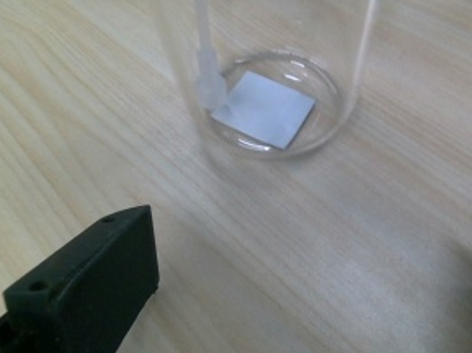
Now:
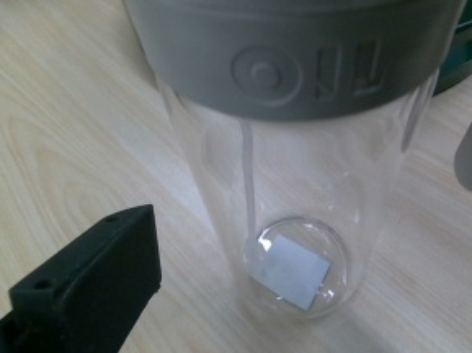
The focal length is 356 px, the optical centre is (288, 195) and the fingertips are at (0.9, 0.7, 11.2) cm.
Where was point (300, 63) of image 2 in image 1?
out of view
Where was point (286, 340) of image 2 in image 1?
[257, 186]
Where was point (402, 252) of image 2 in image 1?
[404, 88]
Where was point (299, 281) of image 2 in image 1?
[275, 121]
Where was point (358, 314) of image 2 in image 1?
[350, 156]
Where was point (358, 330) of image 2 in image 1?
[351, 173]
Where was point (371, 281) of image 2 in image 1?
[366, 121]
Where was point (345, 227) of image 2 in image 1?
[330, 62]
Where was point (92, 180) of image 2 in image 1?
[5, 24]
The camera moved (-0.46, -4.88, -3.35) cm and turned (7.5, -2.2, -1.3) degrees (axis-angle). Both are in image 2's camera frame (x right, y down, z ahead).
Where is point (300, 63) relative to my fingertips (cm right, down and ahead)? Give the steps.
In image 1: out of view, so can't triangulate
Depth by eye ~ 8.1 cm
Right of the camera = (x - centre x) * depth / focal length = (300 - 288) * 8.1 / 356 = 0.3 cm
Down from the camera = (y - centre y) * depth / focal length = (63 - 195) * 8.1 / 356 = -3.0 cm
From the fingertips = (right, down, depth) - fingertips = (0.3, -3.0, 8.1) - (0.9, 0.7, 11.2) = (-0.6, -3.7, -3.1) cm
Between the fingers? no
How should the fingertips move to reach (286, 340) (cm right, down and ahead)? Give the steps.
In image 1: (257, 186)
Lens distortion: small
With the camera's turn undone = (257, 186) rotated by (-7.5, 2.2, 1.3) degrees = (270, 232)
Disparity in y = 232 - 340 = -108 px
Pixels from centre = 232 - 195 = 37 px
Depth = (focal length * move down - pixels from centre * move ahead) / disparity = (356 * (-4.88) - 37 * (-3.35)) / (-108) = (-1737.28 - (-123.95)) / (-108) = -1613.33 / (-108) = 14.9 cm
Right of the camera = (x - centre x) * depth / focal length = (286 - 288) * 14.9 / 356 = -0.1 cm
Down from the camera = (y - centre y) * depth / focal length = (340 - 195) * 14.9 / 356 = 6.1 cm
From the fingertips = (right, down, depth) - fingertips = (-0.1, 6.1, 14.9) - (0.9, 0.7, 11.2) = (-1.0, 5.4, 3.7) cm
Between the fingers? no
